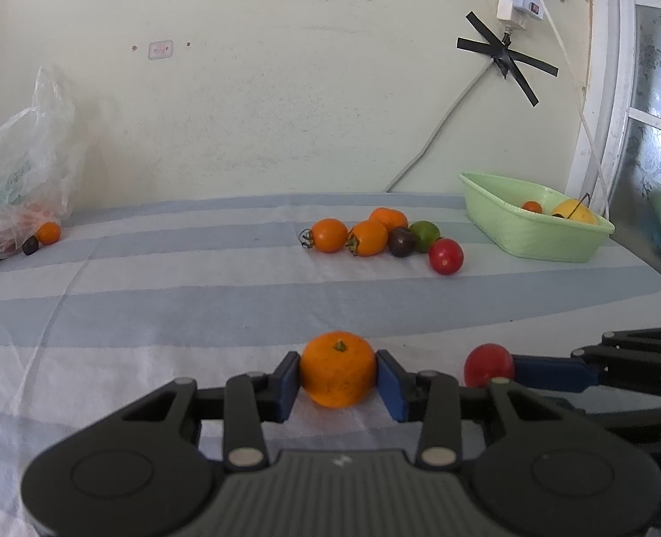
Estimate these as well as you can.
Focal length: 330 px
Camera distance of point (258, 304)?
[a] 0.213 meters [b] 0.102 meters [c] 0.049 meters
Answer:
[a] 0.213 meters
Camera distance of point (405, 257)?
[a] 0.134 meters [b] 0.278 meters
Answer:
[b] 0.278 meters
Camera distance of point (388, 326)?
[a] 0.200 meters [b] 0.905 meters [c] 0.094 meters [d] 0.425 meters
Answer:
[a] 0.200 meters
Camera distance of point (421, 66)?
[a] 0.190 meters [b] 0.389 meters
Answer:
[b] 0.389 meters
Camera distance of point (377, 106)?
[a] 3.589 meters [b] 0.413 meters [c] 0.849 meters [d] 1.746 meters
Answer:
[b] 0.413 meters
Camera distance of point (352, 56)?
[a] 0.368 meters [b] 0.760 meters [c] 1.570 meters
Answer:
[a] 0.368 meters
